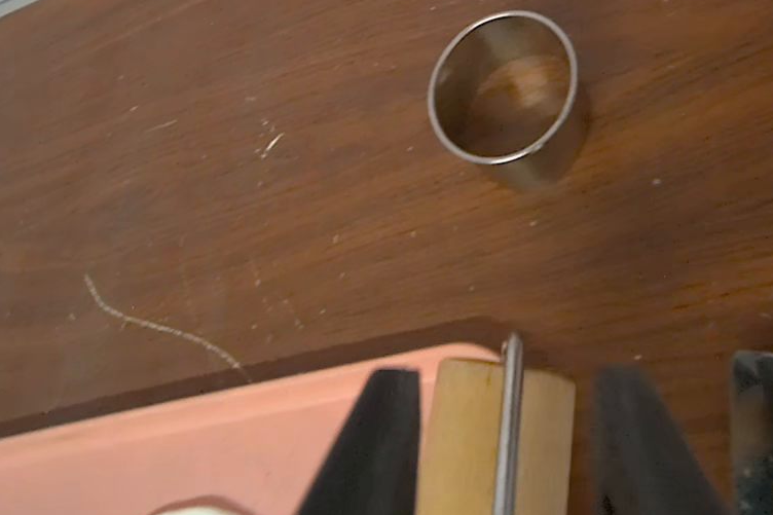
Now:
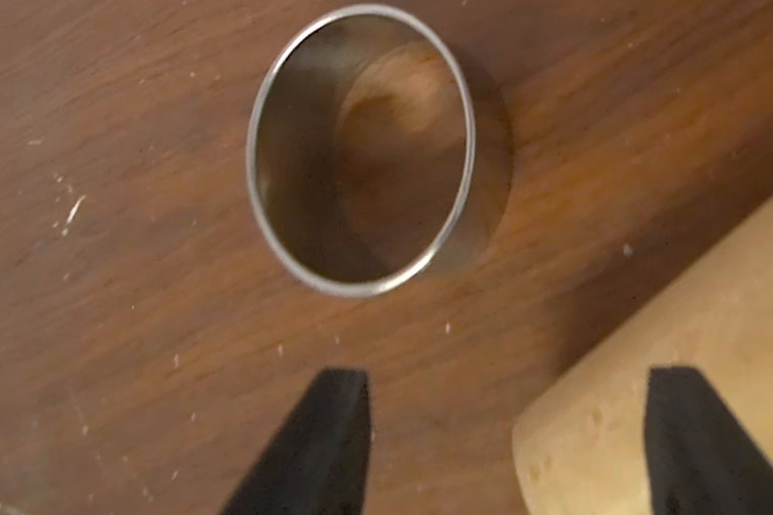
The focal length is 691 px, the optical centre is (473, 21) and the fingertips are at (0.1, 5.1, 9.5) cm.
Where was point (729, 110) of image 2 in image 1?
[728, 106]
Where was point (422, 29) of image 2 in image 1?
[555, 29]
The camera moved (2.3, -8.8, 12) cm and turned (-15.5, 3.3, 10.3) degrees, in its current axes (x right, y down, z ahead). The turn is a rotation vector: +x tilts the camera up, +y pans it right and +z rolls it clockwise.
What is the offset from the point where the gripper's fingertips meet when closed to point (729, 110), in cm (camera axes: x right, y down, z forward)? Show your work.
Match in image 1: (728, 106)
Lens distortion: small
Corrected for the turn = (728, 106) rotated by (15.5, -3.3, -10.3) degrees = (681, -124)
Shift in y = -124 - 110 = -234 px
Pixels from centre = -124 - 21 = -145 px
Depth = (focal length * move down - pixels from centre * move ahead) / shift = (691 * (-8.8) - (-145) * 12) / (-234) = (-6080.8 - (-1740)) / (-234) = -4340.8 / (-234) = 18.6 cm
Right of the camera: about 6.8 cm
Down from the camera: about 2.2 cm
From the fingertips = (right, down, depth) - fingertips = (6.8, 2.2, 18.6) - (0.1, 5.1, 9.5) = (6.7, -2.9, 9.1) cm
Between the fingers? no
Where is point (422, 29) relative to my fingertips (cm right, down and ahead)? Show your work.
Match in image 1: (555, 29)
Lens distortion: small
Corrected for the turn = (555, 29) rotated by (15.5, -3.3, -10.3) degrees = (500, -173)
Shift in y = -173 - 29 = -202 px
Pixels from centre = -173 - 21 = -194 px
Depth = (focal length * move down - pixels from centre * move ahead) / shift = (691 * (-8.8) - (-194) * 12) / (-202) = (-6080.8 - (-2328)) / (-202) = -3752.8 / (-202) = 18.6 cm
Right of the camera = (x - centre x) * depth / focal length = (422 - 473) * 18.6 / 691 = -1.4 cm
Down from the camera = (y - centre y) * depth / focal length = (29 - 21) * 18.6 / 691 = 0.2 cm
From the fingertips = (right, down, depth) - fingertips = (-1.4, 0.2, 18.6) - (0.1, 5.1, 9.5) = (-1.5, -4.9, 9.1) cm
Between the fingers? no
